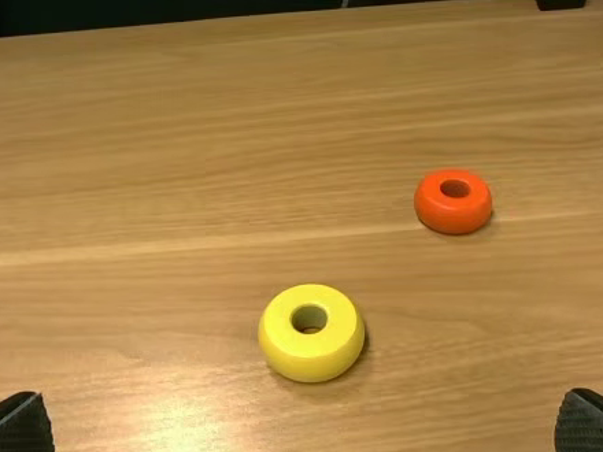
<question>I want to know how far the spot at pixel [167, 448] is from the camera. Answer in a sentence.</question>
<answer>Along the camera's viewing axis, the spot at pixel [167, 448] is 21.8 centimetres out.</answer>
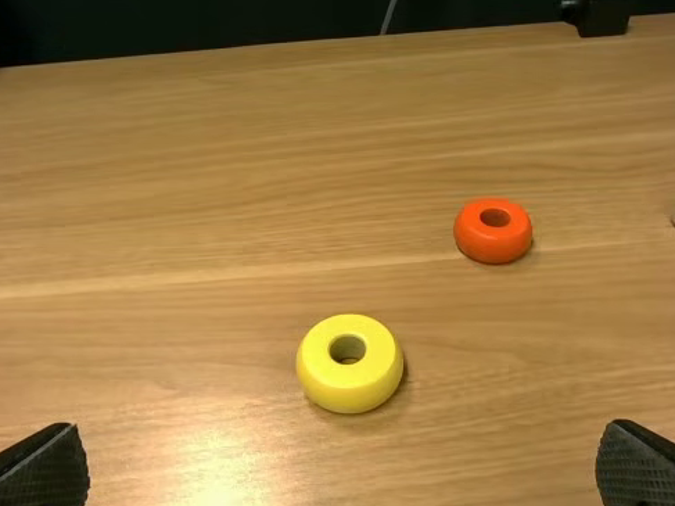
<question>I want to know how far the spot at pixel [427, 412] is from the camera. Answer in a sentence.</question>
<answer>Along the camera's viewing axis, the spot at pixel [427, 412] is 23.6 centimetres out.</answer>
